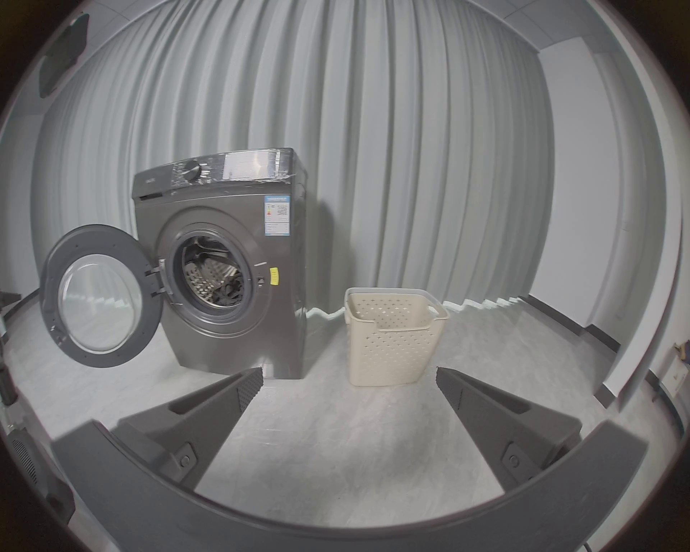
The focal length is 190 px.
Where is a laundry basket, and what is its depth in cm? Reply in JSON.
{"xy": [393, 335], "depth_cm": 61.4}
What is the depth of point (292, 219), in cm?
49.0
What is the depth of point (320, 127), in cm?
85.0
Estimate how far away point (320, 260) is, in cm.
110.6
